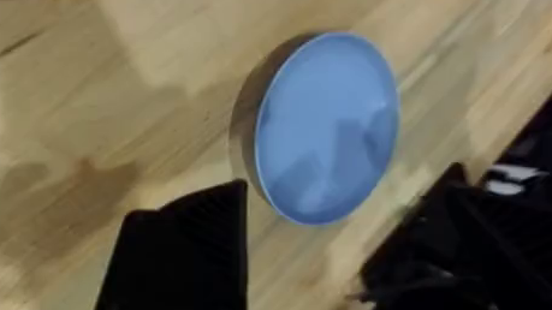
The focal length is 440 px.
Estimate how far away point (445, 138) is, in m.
0.552
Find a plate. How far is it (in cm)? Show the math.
Location: (330, 126)
Opposite edges: (285, 217), (365, 38)
Size in the image = √((365 − 285)² + (217 − 38)²) = 196 px
True size ≈ 17.9 cm
Depth = focal length × true size ÷ size in the image = 440 × 17.9 ÷ 196 = 40.2 cm
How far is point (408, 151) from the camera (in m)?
0.512
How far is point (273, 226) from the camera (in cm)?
41.3
